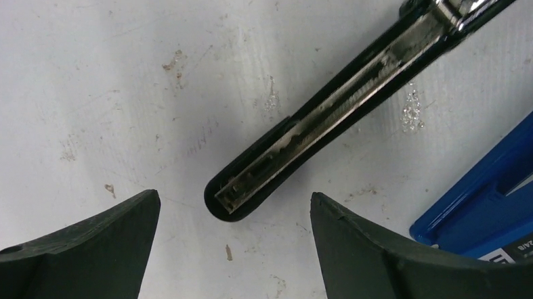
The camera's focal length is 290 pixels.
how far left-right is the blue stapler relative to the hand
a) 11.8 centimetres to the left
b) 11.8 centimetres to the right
b
